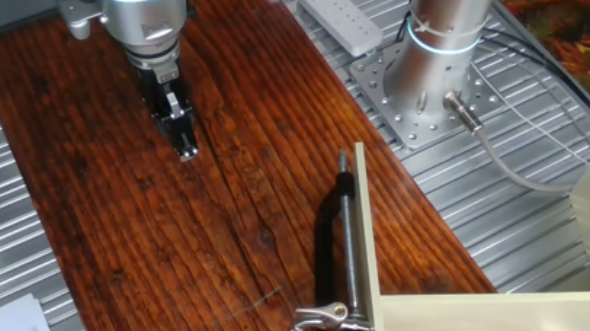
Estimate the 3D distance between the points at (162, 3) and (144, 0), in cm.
2.2
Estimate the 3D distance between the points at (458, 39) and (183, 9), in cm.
50.3
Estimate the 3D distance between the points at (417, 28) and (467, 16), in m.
0.089
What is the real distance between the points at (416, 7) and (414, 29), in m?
0.040
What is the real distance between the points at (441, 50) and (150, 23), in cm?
54.7
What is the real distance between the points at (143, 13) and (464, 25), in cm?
55.1
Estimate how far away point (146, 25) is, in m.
0.743
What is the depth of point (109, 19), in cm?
74.8
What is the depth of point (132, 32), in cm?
75.2
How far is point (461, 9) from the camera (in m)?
1.026
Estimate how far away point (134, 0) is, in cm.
71.0
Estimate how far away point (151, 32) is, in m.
0.755
